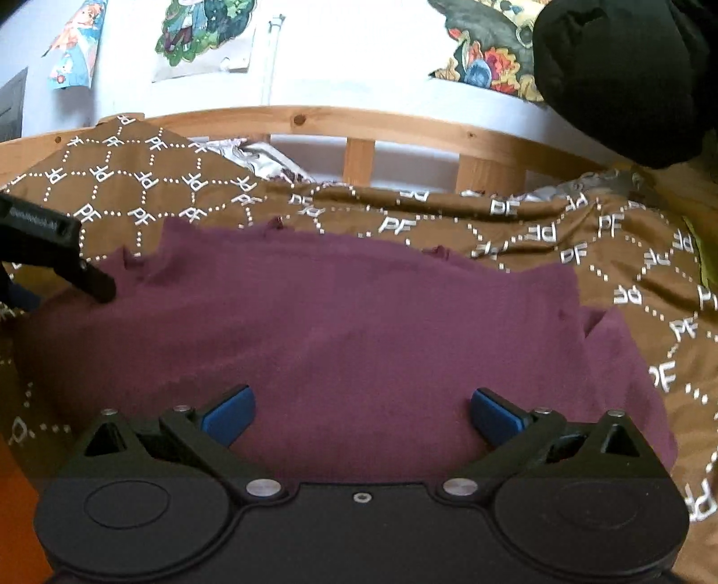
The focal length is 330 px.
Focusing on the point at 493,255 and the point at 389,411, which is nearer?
the point at 389,411

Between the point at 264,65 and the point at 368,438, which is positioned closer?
the point at 368,438

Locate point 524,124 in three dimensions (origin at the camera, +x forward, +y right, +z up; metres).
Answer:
(0.501, 0.299, 0.344)

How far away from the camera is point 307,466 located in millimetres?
136

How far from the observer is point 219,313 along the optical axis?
215 mm

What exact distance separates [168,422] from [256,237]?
0.260 meters

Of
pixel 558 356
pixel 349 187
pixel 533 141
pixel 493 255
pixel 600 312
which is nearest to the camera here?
pixel 558 356

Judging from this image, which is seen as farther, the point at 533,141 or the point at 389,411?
the point at 533,141

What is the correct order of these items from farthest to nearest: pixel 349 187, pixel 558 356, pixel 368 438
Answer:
pixel 349 187
pixel 558 356
pixel 368 438

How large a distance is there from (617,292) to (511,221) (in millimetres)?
141

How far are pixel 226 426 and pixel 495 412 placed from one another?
97 millimetres

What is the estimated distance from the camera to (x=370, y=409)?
0.533 ft

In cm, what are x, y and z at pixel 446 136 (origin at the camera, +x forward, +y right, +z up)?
(48.0, 13.4, 28.1)

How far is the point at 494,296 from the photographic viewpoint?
24.5 centimetres

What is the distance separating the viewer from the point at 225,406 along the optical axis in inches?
4.31

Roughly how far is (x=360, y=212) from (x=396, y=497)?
0.335 meters

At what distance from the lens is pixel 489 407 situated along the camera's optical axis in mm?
116

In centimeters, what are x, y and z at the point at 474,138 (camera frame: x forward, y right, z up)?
(47.4, 18.1, 27.9)

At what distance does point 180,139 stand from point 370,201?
323 mm

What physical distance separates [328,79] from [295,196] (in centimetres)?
29.3

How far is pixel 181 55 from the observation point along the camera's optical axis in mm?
480

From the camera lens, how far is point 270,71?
50.6 cm

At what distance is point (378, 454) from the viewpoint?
0.142 m
